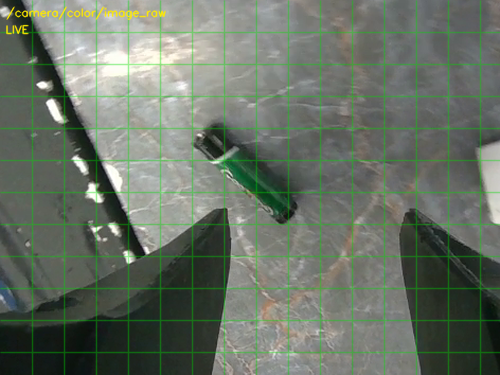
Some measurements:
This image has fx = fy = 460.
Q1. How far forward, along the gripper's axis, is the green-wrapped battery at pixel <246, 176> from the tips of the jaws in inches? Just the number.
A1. 0.7

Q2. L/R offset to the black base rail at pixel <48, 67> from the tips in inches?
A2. left 3.4

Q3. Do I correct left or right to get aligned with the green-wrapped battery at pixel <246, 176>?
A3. left

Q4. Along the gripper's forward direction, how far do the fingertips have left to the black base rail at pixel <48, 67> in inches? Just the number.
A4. 1.4

